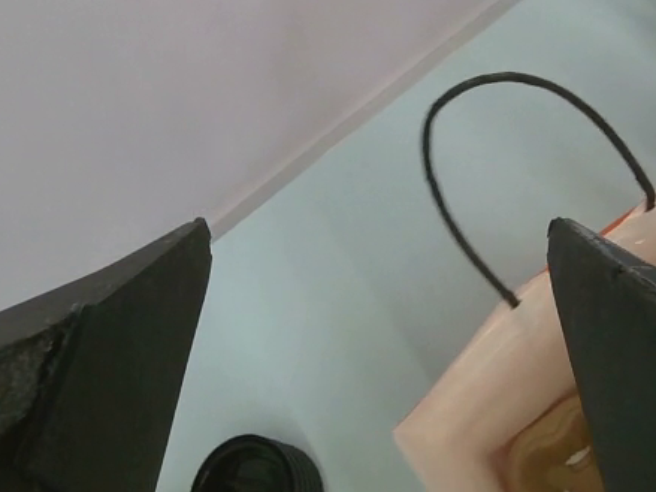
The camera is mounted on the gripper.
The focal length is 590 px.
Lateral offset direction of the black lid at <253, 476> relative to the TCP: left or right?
Pretty sure it's left.
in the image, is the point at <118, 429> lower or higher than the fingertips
The point at <118, 429> is lower in the image.
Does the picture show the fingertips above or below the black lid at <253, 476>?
In the picture, the fingertips are above the black lid at <253, 476>.
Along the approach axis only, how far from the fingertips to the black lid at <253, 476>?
20 millimeters more.
